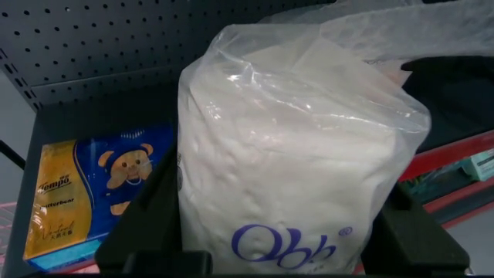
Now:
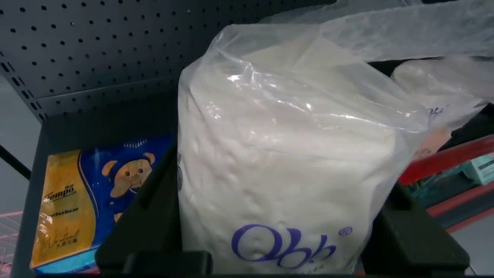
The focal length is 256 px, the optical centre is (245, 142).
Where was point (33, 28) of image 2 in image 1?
[26, 12]
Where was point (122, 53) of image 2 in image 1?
[119, 41]
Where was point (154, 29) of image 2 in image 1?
[153, 17]
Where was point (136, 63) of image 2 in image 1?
[133, 52]
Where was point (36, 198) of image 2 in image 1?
[30, 188]
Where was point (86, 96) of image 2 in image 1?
[82, 86]
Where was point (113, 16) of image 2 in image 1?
[110, 2]
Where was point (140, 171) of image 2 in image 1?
[138, 162]
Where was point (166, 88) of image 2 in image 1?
[164, 78]
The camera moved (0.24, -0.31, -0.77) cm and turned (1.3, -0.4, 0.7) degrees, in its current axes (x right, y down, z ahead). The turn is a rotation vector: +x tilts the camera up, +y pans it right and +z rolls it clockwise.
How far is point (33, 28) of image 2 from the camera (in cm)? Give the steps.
In image 1: (26, 12)
Lens distortion: small
Corrected for the turn = (26, 12) rotated by (-1.3, 0.4, -0.7) degrees = (30, 23)
Shift in y = 23 − 28 = -5 px, too small to triangulate
Depth ≈ 36.4 cm
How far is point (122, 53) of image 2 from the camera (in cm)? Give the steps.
In image 1: (119, 41)
Lens distortion: small
Corrected for the turn = (119, 41) rotated by (-1.3, 0.4, -0.7) degrees = (121, 49)
Shift in y = 49 − 53 = -4 px, too small to triangulate
Depth ≈ 42.4 cm
